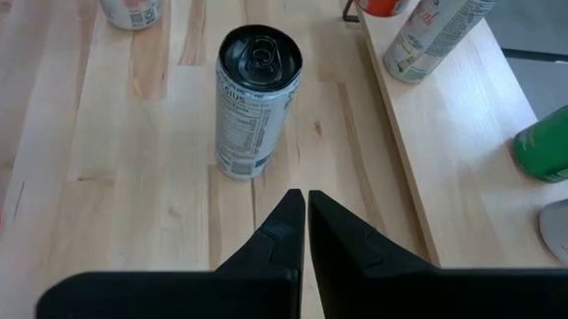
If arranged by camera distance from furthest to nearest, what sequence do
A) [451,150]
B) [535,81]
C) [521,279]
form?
[535,81], [451,150], [521,279]

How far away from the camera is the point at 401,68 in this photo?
0.354 meters

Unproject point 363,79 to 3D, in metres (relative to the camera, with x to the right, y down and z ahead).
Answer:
(0.106, -0.106, 0.421)

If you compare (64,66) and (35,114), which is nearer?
(35,114)

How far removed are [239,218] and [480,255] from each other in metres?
0.231

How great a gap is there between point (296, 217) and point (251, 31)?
16.4 cm

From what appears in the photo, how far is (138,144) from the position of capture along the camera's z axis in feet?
1.069

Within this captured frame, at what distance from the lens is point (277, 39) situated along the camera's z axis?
211 mm

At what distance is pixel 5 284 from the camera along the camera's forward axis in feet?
0.843

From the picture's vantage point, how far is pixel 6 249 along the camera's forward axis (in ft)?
0.875

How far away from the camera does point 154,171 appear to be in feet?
1.042

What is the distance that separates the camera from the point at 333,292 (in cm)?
7.6

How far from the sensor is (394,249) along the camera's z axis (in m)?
0.067

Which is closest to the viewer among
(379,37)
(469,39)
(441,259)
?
(441,259)

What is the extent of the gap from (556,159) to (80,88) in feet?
1.625

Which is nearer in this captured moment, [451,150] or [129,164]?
[129,164]

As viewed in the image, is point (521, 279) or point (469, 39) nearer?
point (521, 279)

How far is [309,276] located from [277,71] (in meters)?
0.199

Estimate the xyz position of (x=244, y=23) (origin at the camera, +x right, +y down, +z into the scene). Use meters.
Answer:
(-0.053, -0.182, 0.422)

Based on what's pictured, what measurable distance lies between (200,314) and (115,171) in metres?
0.316

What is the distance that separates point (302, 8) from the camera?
0.456 m

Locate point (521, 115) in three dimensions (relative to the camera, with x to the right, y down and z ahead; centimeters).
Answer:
(29.0, -5.3, 38.5)

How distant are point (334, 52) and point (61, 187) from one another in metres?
0.355
